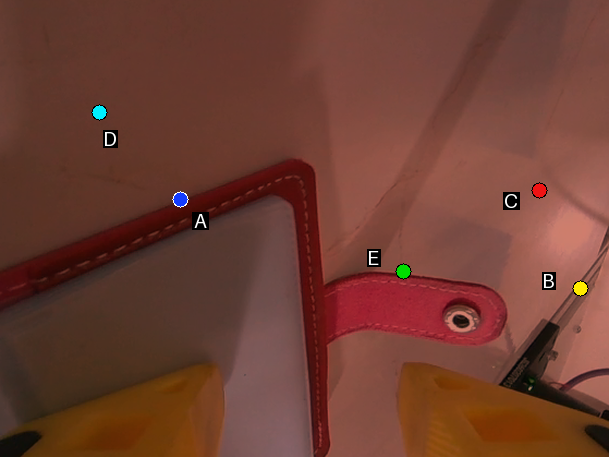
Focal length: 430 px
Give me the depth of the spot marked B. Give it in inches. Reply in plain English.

19.0 inches from the camera.

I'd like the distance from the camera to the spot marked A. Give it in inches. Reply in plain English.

About 2.9 inches.

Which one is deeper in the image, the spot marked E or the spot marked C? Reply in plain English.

That would be the spot marked C.

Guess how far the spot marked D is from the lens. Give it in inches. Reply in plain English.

Depth: 2.4 inches.

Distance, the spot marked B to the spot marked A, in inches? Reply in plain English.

I'd say 21.0 inches.

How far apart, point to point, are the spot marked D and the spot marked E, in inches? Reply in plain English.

approx 4.4 inches

